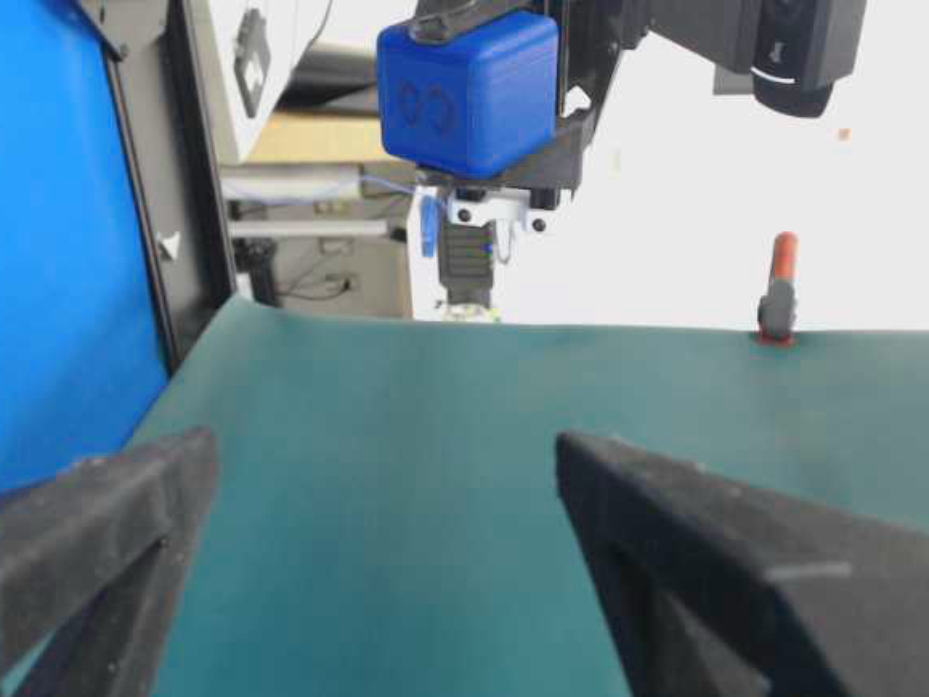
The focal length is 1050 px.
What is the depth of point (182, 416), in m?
0.812
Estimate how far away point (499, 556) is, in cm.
68.9
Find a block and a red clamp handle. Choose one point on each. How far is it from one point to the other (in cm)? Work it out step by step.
Block: pixel (469, 89), depth ≈ 29.3 cm
Red clamp handle: pixel (785, 256), depth ≈ 96.5 cm
Difference across the image ≈ 33.3 cm
Depth difference = 96.5 - 29.3 = 67.2 cm
Total distance = √(difference across the image² + depth difference²) = √(33.3² + 67.2²) = 75.0 cm
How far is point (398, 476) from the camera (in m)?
0.770
